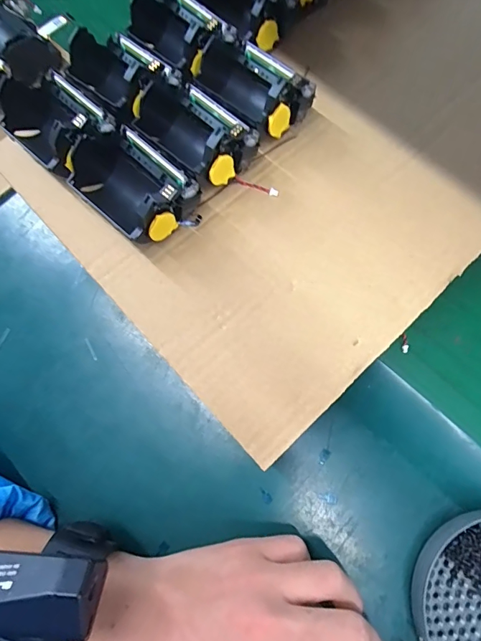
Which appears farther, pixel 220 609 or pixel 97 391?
pixel 97 391

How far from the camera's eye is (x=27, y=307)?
1.033ft

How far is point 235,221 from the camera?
27.3 centimetres

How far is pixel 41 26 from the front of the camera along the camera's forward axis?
0.353 meters

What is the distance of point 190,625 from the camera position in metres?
0.202

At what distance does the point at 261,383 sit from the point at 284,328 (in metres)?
0.037

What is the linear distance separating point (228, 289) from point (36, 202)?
14.6cm

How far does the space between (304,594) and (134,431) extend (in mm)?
148

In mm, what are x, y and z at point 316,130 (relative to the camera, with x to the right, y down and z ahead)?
(56, -141, 297)

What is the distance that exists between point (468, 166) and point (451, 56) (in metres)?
0.099

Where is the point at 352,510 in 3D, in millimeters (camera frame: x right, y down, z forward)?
(76, 129, 271)

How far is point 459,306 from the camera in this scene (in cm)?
31.0

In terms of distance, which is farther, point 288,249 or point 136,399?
point 136,399

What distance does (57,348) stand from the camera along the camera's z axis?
304 mm

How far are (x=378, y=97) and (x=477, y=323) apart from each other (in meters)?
0.188

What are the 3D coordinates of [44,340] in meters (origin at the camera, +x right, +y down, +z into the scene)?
(-0.150, 0.015, 0.306)

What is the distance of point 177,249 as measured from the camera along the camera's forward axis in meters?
0.266

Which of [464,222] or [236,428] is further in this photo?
[464,222]

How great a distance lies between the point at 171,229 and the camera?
25.9cm

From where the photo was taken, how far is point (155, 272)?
0.261m

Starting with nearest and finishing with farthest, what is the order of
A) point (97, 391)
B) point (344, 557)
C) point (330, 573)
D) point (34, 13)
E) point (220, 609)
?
point (220, 609) < point (330, 573) < point (344, 557) < point (97, 391) < point (34, 13)

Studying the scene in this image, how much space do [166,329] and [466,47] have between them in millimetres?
318

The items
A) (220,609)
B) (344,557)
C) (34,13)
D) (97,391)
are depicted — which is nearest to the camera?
(220,609)
